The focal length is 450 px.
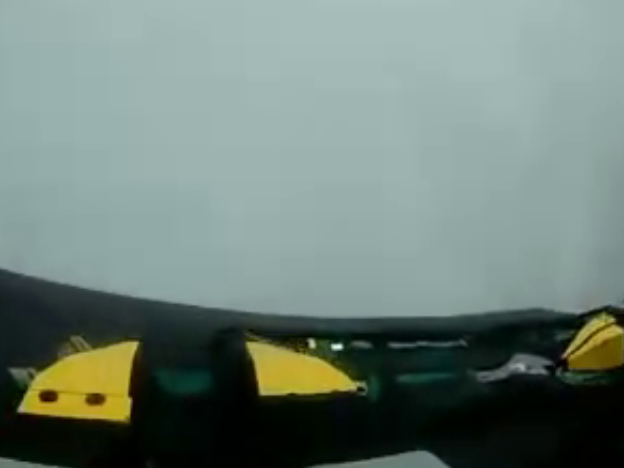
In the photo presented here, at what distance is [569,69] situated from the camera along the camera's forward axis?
893mm

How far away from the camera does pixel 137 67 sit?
585mm

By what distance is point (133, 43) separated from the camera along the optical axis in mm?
580

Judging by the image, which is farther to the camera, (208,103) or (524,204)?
(524,204)

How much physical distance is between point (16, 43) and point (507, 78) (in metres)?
0.889

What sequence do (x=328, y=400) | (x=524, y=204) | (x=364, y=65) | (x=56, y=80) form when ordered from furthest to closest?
(x=524, y=204) > (x=364, y=65) > (x=56, y=80) > (x=328, y=400)

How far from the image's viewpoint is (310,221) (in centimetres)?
68.8

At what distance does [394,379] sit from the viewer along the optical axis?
28.9 cm

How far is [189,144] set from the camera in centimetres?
61.9

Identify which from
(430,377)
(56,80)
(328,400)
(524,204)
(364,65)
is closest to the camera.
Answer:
(328,400)

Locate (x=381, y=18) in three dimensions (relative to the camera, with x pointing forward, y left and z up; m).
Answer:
(0.714, -0.135, 0.358)

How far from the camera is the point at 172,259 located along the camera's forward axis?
62.2cm

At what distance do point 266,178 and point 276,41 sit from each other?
213mm

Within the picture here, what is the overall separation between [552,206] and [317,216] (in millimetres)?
544

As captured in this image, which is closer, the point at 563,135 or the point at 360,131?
the point at 360,131

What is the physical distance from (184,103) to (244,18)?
6.62 inches

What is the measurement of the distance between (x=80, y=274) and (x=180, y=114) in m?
0.274

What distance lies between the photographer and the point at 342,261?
711 mm

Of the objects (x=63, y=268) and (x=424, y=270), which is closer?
(x=63, y=268)

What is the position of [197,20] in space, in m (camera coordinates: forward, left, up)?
(0.610, 0.163, 0.320)

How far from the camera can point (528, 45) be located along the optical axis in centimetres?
84.2

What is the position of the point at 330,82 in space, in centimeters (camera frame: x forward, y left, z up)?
(68.6, -3.4, 23.4)

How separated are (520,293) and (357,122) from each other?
1.615 ft
